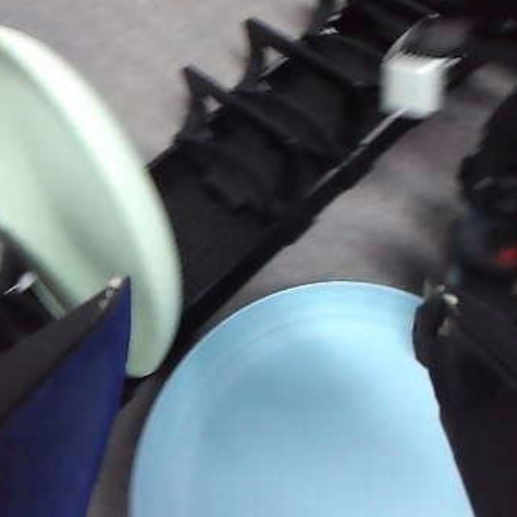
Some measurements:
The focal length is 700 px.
I need to point straight at the light blue plate near column 297, row 421. How much left/right, how much up/down?
1) 1.1 centimetres right / 19.9 centimetres up 2) 1.1 centimetres right / 19.9 centimetres down
2
How far apart are the jaw tips and the pale green plate near column 56, row 174?
1) 30.1 centimetres 2) 44.3 centimetres
1
If I'm looking through this camera, how far away is the light blue plate near column 297, row 421?
1) 18.3 centimetres 2) 38.8 centimetres
2
